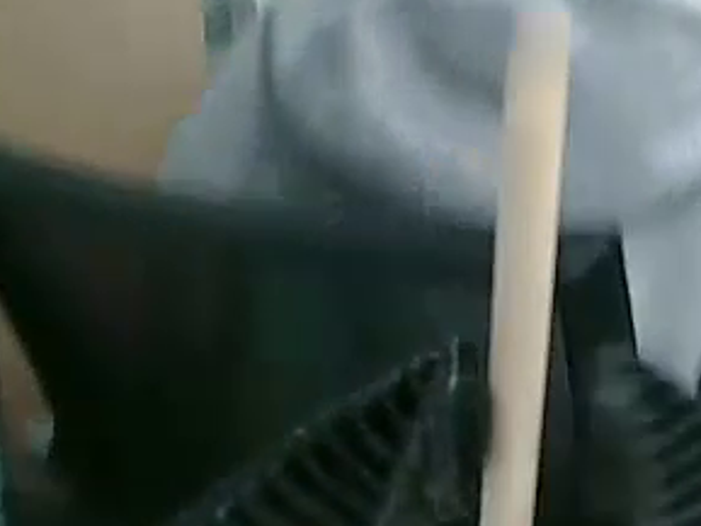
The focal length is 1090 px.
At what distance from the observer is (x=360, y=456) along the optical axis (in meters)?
0.110

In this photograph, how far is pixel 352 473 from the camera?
10.8cm

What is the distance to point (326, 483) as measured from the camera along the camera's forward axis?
0.107 meters

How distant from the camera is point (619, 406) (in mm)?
115

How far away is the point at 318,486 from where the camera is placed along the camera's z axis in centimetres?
10.6

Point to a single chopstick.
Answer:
(522, 185)

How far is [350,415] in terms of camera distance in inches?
4.55
